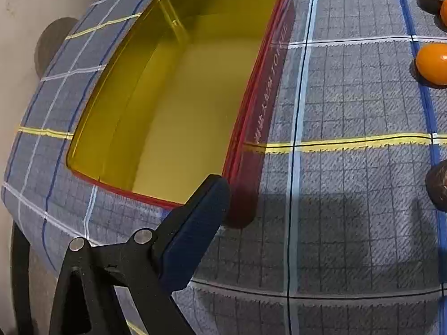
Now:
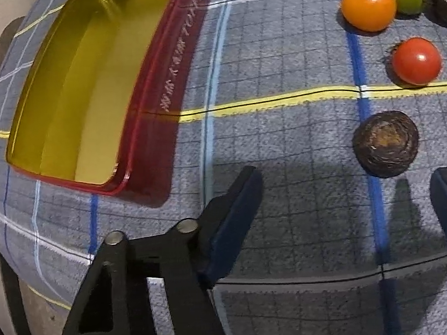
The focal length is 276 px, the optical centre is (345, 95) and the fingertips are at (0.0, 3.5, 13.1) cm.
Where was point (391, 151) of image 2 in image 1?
out of view
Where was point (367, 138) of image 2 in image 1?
[441, 180]
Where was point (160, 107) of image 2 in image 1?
[254, 139]
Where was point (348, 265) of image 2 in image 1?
[418, 283]
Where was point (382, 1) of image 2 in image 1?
out of view
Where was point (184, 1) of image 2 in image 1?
[273, 40]
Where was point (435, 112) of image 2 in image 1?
out of view
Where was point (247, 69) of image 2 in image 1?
[331, 111]
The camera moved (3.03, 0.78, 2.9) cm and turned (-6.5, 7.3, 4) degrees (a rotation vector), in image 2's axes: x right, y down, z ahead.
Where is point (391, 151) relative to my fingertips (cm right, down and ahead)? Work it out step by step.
Same point in image 1: out of view, so can't triangulate
Depth by eye ≈ 13.7 cm
Right of the camera = (x - centre x) × depth / focal length = (391 - 345) × 13.7 / 276 = 2.3 cm
Down from the camera = (y - centre y) × depth / focal length = (151 - 95) × 13.7 / 276 = 2.8 cm
From the fingertips = (right, down, depth) - fingertips = (2.3, 2.8, 13.7) - (0.0, 3.5, 13.1) = (2.3, -0.7, 0.6) cm
If I closed now, would that point be between the fingertips? maybe
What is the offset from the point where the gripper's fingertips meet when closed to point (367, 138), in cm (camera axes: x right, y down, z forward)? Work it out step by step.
Same point in image 1: (441, 180)
Lens distortion: too large to triangulate
Depth by eye ≈ 14.4 cm
Right of the camera = (x - centre x) × depth / focal length = (367 - 345) × 14.4 / 276 = 1.1 cm
Down from the camera = (y - centre y) × depth / focal length = (138 - 95) × 14.4 / 276 = 2.2 cm
From the fingertips = (right, down, depth) - fingertips = (1.1, 2.2, 14.4) - (0.0, 3.5, 13.1) = (1.1, -1.3, 1.3) cm
If I closed now, would that point be between the fingertips? no
